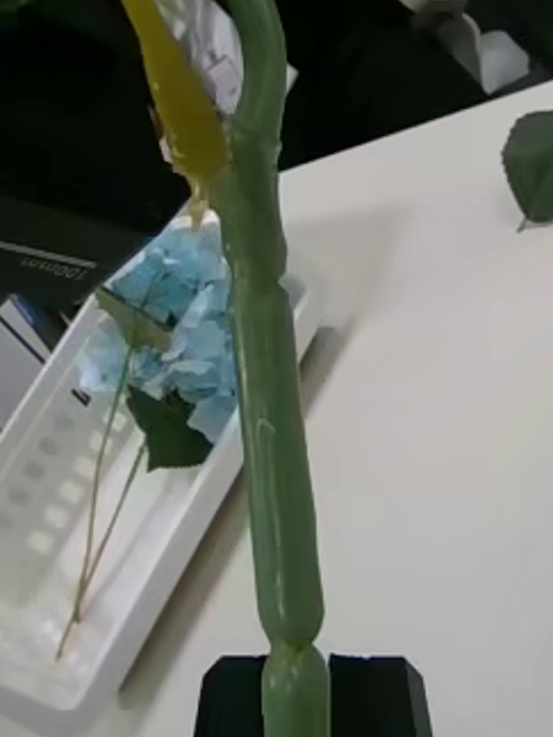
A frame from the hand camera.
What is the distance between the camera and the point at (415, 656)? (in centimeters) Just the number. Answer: 44.4
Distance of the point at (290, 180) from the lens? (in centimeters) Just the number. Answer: 95.9
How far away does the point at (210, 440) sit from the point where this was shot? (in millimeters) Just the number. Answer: 659
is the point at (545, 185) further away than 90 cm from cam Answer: No.
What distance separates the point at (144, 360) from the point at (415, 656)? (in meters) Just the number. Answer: 0.346
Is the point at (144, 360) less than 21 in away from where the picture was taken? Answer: No.
